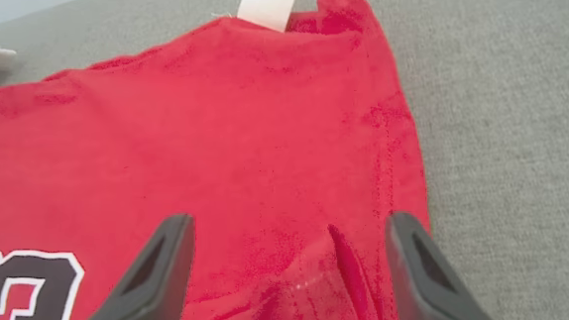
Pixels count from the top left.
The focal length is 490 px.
Depth reading at the point at (287, 249)?
Roughly 0.171 m from the viewpoint.
Depth estimate for the point at (539, 127), please.
The depth is 0.177 m.
What's the depth of the point at (475, 226) in this frame?
0.161 m or so.
depth of the point at (515, 14)
Around 0.221 m.
Can you estimate how far the point at (523, 152) is from the point at (539, 127)?
Roughly 0.013 m.
